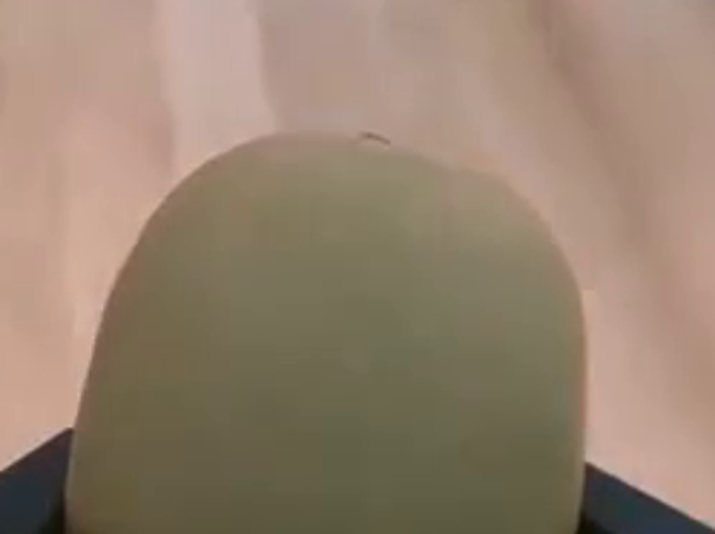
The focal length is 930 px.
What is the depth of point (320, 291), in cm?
7.6
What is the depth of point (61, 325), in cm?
35.7
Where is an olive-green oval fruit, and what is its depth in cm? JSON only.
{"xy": [323, 498], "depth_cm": 7.4}
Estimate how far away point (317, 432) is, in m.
0.074
